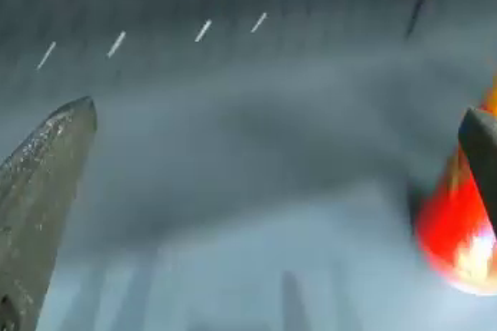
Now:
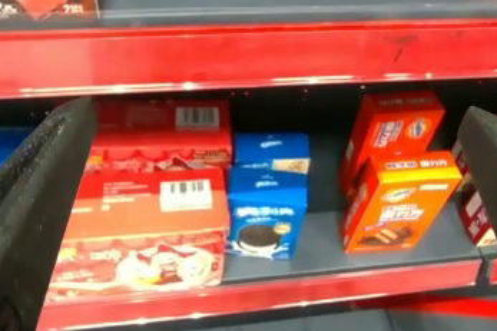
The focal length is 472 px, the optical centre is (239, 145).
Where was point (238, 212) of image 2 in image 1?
out of view
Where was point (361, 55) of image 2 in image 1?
out of view
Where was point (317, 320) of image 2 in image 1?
out of view
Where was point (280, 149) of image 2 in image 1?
out of view
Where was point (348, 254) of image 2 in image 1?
out of view
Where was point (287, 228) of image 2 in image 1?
out of view
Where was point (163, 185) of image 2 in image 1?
out of view
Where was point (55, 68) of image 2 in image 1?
out of view
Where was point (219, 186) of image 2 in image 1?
out of view
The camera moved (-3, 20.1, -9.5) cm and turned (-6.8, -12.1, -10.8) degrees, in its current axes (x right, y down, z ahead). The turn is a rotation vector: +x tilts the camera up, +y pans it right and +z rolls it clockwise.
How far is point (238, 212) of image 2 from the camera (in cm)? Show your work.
Match in image 1: out of view, so can't triangulate
Estimated depth ≈ 55.8 cm
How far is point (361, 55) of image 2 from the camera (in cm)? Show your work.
Match in image 1: out of view, so can't triangulate
Estimated depth ≈ 30.0 cm
